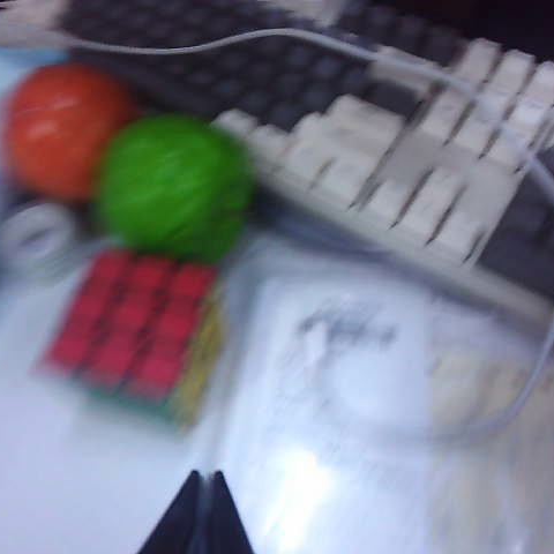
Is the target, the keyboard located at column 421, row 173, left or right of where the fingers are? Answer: right
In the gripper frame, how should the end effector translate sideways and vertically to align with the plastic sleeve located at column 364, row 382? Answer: right 0.058 m / down 0.093 m
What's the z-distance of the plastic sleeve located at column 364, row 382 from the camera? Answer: 0.251 m
